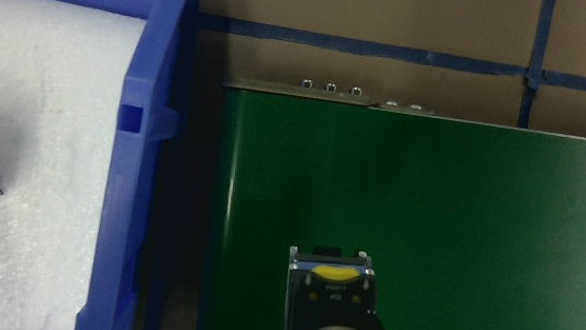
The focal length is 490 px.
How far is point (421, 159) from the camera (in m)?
0.277
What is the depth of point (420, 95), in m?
0.343
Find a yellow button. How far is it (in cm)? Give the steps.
Pixel: (330, 272)
Edges: (312, 271), (358, 275)
Size in pixels = √((358 − 312)² + (275 − 271)²) = 46 px
Real size ≈ 1.6 cm
Distance from the camera = focal length × real size / size in pixels = 490 × 1.6 / 46 = 17.0 cm
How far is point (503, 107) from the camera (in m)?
0.351
